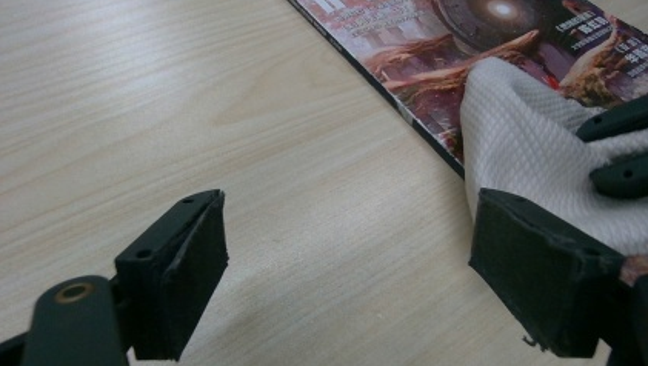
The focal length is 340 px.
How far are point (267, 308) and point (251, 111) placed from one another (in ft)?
0.321

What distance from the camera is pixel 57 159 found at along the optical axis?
14.9cm

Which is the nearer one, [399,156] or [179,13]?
[399,156]

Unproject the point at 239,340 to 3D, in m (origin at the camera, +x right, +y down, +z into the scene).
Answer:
(-0.030, 0.056, 0.118)

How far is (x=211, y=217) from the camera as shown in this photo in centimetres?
8.4

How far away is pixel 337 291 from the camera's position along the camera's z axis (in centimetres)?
12.9

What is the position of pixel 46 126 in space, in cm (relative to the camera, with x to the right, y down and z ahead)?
(-13.2, -2.7, 15.8)

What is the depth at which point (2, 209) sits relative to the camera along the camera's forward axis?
13.6cm

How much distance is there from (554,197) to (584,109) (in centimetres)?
6.3

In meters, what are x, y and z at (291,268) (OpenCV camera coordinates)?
(-0.013, 0.034, 0.132)

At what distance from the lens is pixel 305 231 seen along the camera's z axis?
0.461 feet

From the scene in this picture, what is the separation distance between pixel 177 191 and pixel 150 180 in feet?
0.046

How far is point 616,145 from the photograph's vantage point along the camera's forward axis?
0.457 feet

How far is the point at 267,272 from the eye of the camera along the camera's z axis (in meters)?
0.131

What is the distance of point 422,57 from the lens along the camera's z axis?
19.3 centimetres

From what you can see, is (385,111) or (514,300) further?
(385,111)

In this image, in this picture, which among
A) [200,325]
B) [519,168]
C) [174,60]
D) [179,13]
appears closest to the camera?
[200,325]

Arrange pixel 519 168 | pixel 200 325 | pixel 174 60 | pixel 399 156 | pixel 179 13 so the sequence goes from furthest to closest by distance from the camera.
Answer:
pixel 179 13 > pixel 174 60 > pixel 399 156 > pixel 519 168 > pixel 200 325

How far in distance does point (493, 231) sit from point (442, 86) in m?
0.121

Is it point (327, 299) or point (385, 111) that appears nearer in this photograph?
point (327, 299)

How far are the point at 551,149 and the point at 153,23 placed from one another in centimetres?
22.5

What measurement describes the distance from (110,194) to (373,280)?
117mm

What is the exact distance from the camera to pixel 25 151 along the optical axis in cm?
15.0
